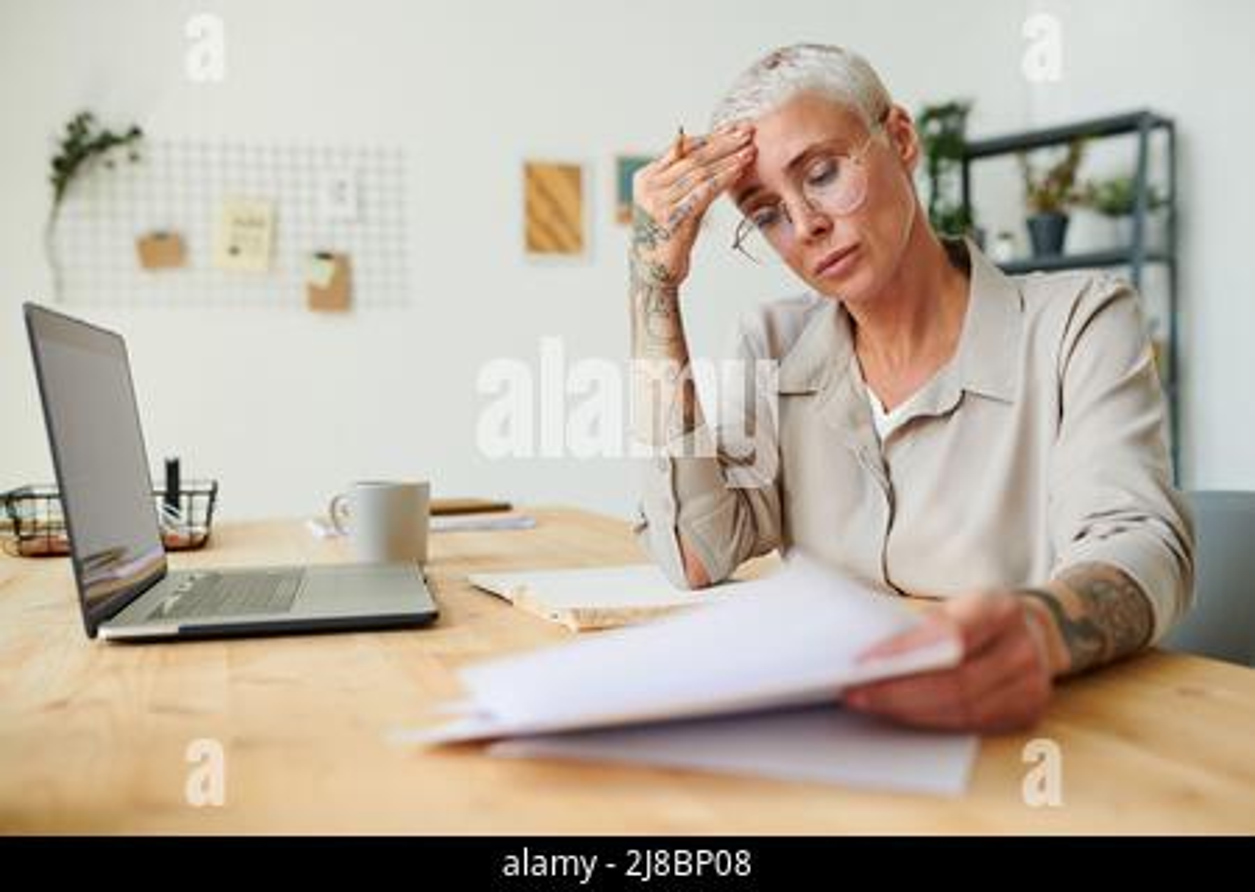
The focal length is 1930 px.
(1) distance from the round eyeglasses located at (818, 193) to the notebook on desk located at (595, 595)? Use metres.
Solution: 0.39 m.
(2) Need to know if the round eyeglasses is further from the camera than the document on desk located at (779, 751).
Solution: Yes.
(3) Give me the range from the camera to the notebook on desk located at (595, 595). Use metres.
Solution: 1.42 m.
(4) dist point (985, 528) to the laptop keyboard located at (230, 595)? Use metres.
Solution: 0.59 m.
(5) Please verify whether the lens is less than 2 m from the laptop keyboard.
Solution: Yes.
(6) Taking 0.8 m as the threshold, is the laptop beyond it from the camera?
Solution: Yes.
